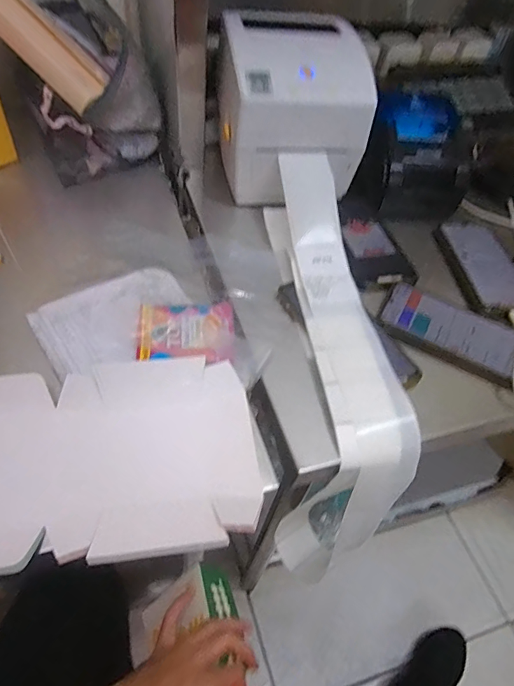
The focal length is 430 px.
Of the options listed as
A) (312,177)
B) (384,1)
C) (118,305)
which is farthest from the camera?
(384,1)

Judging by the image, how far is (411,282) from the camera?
54.9cm

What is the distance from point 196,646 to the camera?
344 mm

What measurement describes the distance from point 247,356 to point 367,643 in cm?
96.3

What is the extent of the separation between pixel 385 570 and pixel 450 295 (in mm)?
906

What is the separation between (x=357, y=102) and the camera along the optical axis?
0.541 meters

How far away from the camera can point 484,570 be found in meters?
1.121

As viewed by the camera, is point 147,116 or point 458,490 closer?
point 147,116

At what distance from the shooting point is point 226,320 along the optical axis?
1.599 ft

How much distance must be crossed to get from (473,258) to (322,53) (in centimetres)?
31.6

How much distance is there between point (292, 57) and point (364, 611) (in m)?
1.188

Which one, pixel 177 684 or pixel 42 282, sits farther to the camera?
pixel 42 282

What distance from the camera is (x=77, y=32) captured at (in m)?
0.709

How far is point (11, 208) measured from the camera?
71.5cm

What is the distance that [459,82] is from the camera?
0.813 meters

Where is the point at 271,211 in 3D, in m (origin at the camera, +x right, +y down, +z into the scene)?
(0.020, -0.181, 0.613)

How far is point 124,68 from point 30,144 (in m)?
0.227

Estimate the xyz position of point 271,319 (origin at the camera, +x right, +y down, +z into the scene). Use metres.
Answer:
(0.015, -0.025, 0.490)

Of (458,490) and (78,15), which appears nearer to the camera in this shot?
(78,15)

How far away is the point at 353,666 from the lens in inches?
38.73

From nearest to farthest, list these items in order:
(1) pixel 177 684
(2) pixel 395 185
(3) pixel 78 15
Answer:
1. (1) pixel 177 684
2. (2) pixel 395 185
3. (3) pixel 78 15

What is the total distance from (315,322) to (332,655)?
938 millimetres

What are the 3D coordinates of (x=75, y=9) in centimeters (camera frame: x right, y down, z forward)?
(-28.4, -51.6, 69.2)
